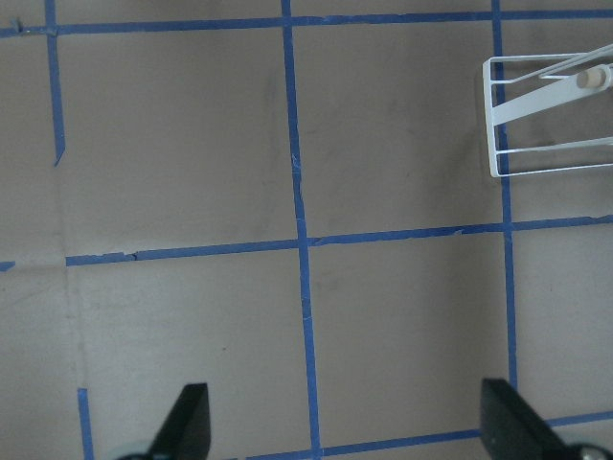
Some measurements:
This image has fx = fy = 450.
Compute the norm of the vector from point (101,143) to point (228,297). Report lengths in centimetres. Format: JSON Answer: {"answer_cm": 21.1}
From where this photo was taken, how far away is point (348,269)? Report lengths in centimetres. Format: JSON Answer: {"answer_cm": 49.8}
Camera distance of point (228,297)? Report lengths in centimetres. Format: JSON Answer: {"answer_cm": 48.6}
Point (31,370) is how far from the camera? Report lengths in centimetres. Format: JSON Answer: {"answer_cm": 47.0}
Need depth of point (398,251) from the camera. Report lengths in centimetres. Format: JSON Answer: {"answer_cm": 50.3}
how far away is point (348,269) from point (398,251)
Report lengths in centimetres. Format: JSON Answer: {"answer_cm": 6.1}
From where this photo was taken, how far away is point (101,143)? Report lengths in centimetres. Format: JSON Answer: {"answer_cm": 46.6}
